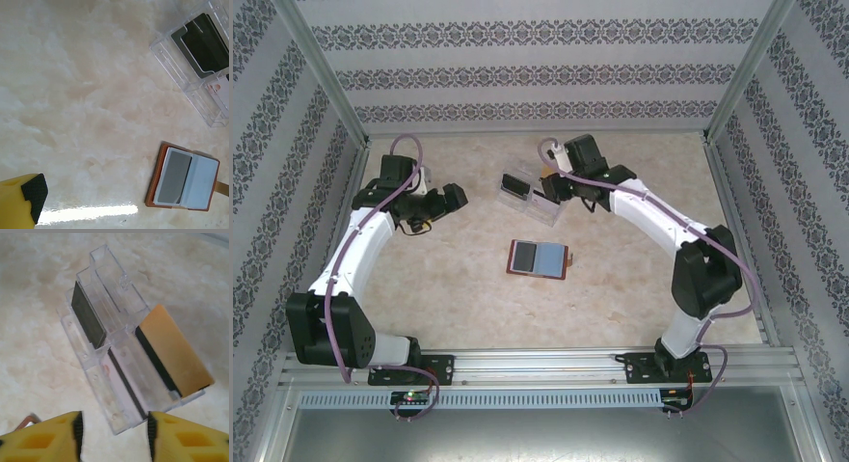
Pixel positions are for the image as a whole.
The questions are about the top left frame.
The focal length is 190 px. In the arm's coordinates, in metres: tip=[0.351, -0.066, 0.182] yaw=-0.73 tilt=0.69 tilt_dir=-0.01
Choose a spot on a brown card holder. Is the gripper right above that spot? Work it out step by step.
Brown card holder: at (183, 176)
Where the gripper would land: (68, 140)
Offset right in the image ≈ 0.188 m
Offset up in the image ≈ -0.077 m
Image right, in the arm's axes = (cos(yaw), sin(yaw)) = (cos(-0.73), sin(-0.73)) = (0.745, -0.667)
Image up, in the arm's axes = (-sin(yaw), cos(yaw)) = (0.667, 0.745)
Move = offset right × image right + offset up × image up = 0.188 × (0.745, -0.667) + (-0.077) × (0.667, 0.745) = (0.089, -0.183) m
Goal = tip + move = (0.351, -0.066) + (0.089, -0.183) = (0.440, -0.249) m
Distance to move = √(0.089² + (-0.183)²) = 0.203 m
Lined up (within 0.02 m)? 0.203 ≥ 0.02, so no
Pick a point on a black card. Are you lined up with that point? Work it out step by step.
Black card: at (204, 45)
Where the gripper would land: (68, 140)
Offset right in the image ≈ 0.177 m
Offset up in the image ≈ 0.133 m
Image right, in the arm's axes = (cos(yaw), sin(yaw)) = (cos(-0.73), sin(-0.73)) = (0.745, -0.667)
Image up, in the arm's axes = (-sin(yaw), cos(yaw)) = (0.667, 0.745)
Move = offset right × image right + offset up × image up = 0.177 × (0.745, -0.667) + 0.133 × (0.667, 0.745) = (0.221, -0.019) m
Goal = tip + move = (0.351, -0.066) + (0.221, -0.019) = (0.572, -0.085) m
Distance to move = √(0.221² + (-0.019)²) = 0.222 m
Lined up (within 0.02 m)? 0.222 ≥ 0.02, so no
